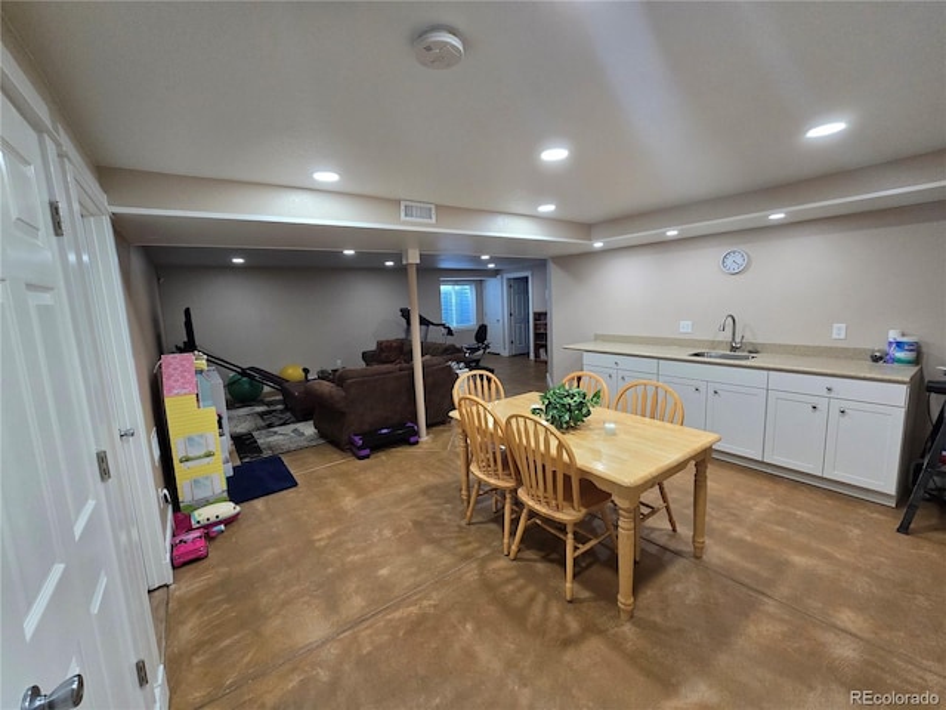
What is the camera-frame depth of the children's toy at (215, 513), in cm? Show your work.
Edge pixels: (190, 519), (240, 509)
Actual size across the line of sight ≈ 35.5 cm
Size in the image = √((240 − 190)² + (519 − 509)²) = 51 px
Focal length ≈ 400 px
Distance = focal length × actual size ÷ size in the image = 400 × 35.5 ÷ 51 = 278.4 cm
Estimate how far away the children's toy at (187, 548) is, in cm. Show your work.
Edge pixels: (170, 556), (208, 542)
Actual size across the line of sight ≈ 24.8 cm
Size in the image = √((208 − 170)² + (556 − 542)²) = 40 px
Distance = focal length × actual size ÷ size in the image = 400 × 24.8 ÷ 40 = 248.0 cm
